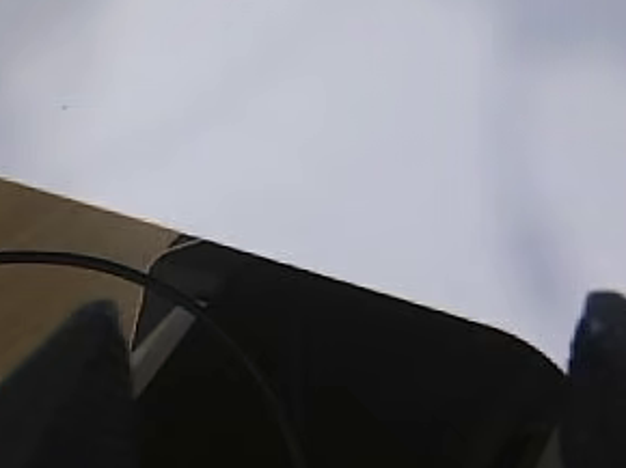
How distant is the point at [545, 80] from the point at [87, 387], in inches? 10.7
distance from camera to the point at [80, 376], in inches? 4.0
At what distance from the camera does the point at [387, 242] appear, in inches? 14.6
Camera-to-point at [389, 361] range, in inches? 28.0
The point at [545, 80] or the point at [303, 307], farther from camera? point at [303, 307]
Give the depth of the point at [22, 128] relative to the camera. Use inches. 16.5
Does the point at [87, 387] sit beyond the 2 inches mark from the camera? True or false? true
